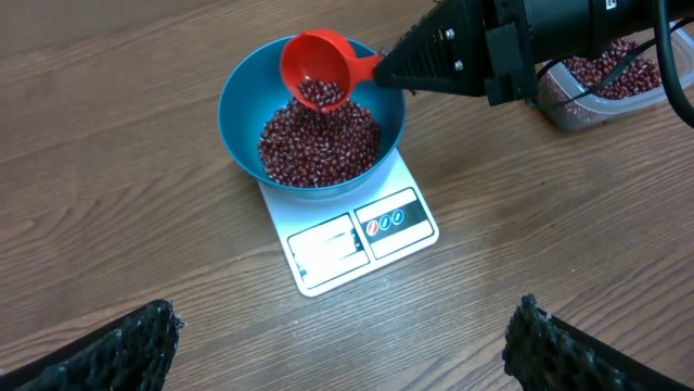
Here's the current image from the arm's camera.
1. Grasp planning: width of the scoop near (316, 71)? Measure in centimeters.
6.6 cm
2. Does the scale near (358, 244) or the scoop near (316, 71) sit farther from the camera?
the scale
